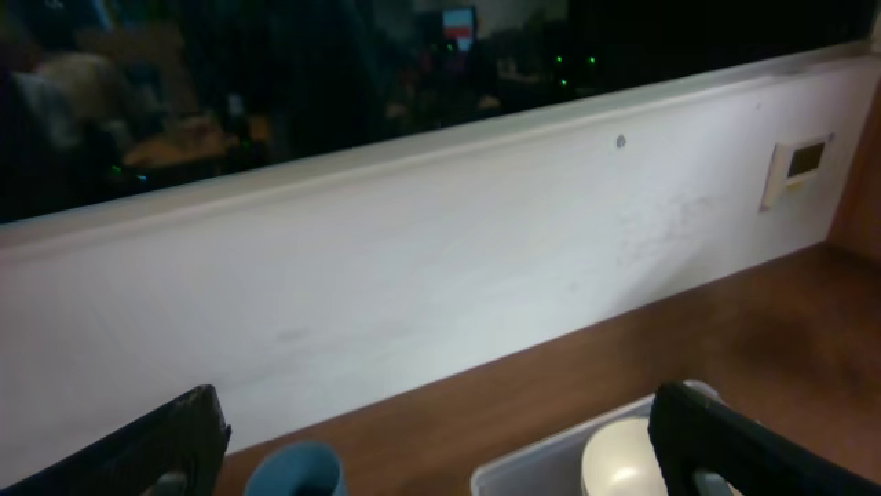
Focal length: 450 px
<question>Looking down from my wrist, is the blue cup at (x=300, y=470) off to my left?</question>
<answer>yes</answer>
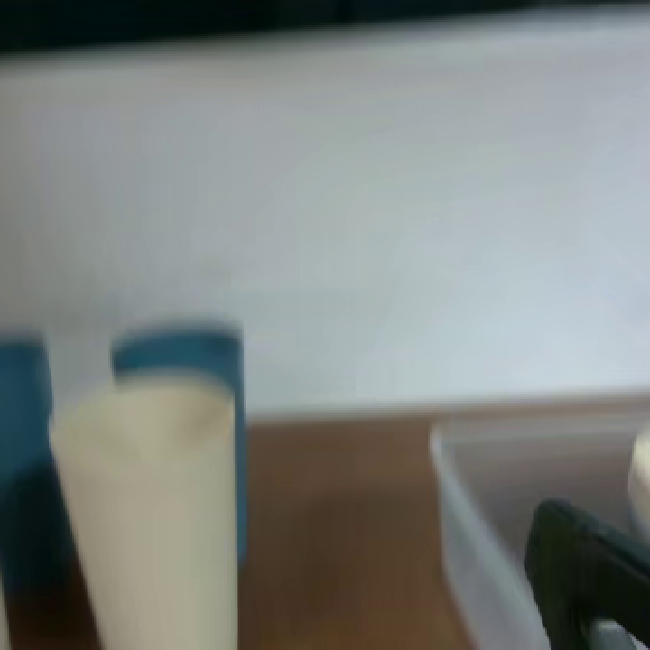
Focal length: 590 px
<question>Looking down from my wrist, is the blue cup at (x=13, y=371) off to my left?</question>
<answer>yes</answer>
